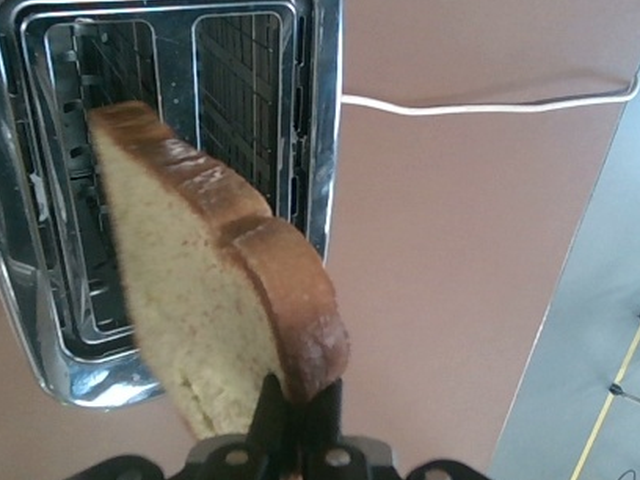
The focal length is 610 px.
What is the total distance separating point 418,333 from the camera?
2.368ft

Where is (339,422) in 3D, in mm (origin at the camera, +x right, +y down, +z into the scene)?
(5, 41, 140)

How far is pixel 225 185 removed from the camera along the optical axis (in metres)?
0.179

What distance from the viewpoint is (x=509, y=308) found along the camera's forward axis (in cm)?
79.0

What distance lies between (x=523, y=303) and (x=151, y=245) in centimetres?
68.2

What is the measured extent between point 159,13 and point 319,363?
147 millimetres

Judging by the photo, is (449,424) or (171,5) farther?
(449,424)

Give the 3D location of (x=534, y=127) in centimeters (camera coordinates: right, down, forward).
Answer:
(22.9, -12.0, 63.2)

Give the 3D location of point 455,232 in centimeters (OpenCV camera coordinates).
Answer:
(14.9, -0.8, 66.1)

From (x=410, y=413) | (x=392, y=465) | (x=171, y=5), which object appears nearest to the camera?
(x=392, y=465)

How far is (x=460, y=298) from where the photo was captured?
72.7 centimetres

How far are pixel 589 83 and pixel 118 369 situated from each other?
566 millimetres

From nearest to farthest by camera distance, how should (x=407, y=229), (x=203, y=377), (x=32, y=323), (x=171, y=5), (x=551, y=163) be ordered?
(x=203, y=377)
(x=171, y=5)
(x=32, y=323)
(x=407, y=229)
(x=551, y=163)

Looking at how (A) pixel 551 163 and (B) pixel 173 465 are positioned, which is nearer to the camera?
(B) pixel 173 465

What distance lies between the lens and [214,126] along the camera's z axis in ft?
1.134

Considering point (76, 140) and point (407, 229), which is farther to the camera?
point (407, 229)

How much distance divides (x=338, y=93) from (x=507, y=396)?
0.756 metres

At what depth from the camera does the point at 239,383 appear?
17.5cm

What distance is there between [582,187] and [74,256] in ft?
2.101

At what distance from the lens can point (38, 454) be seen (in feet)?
1.780

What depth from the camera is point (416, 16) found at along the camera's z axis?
491 mm

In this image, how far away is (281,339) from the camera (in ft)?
0.477

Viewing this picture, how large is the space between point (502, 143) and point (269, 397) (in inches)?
20.97
